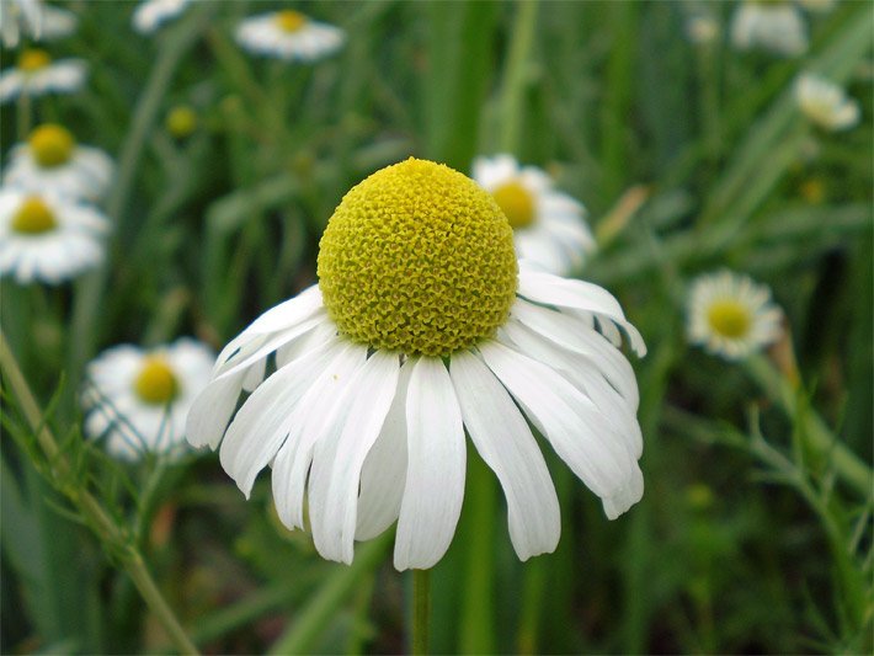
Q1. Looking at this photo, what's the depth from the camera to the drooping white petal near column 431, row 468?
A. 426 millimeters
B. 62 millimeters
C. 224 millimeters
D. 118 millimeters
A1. B

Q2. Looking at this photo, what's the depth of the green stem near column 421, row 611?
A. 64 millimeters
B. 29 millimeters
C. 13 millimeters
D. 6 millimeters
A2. A

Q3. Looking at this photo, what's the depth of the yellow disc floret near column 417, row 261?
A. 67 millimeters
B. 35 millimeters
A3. A

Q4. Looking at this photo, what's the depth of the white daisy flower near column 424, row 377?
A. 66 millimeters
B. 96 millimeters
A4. A

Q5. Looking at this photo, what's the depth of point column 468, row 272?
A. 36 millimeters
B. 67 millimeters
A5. B

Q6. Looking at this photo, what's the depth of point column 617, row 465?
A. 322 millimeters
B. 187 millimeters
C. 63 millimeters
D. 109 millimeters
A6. C

